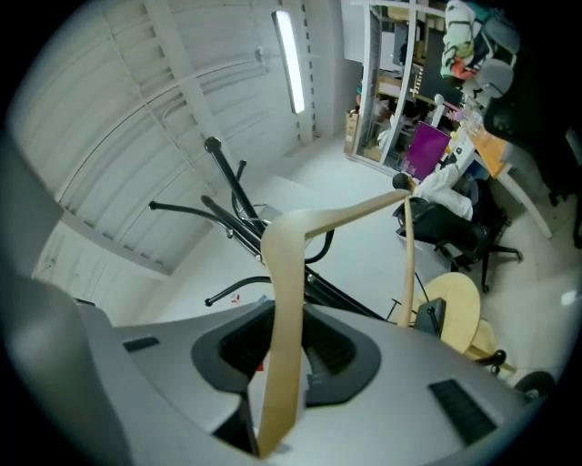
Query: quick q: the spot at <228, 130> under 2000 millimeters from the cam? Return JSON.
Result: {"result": true}
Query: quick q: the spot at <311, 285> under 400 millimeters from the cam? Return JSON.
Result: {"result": true}
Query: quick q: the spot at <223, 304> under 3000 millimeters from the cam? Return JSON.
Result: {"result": true}
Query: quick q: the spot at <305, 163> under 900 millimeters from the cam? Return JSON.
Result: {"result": false}
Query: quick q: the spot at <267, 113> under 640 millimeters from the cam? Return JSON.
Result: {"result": false}
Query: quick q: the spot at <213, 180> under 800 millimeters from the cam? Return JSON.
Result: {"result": false}
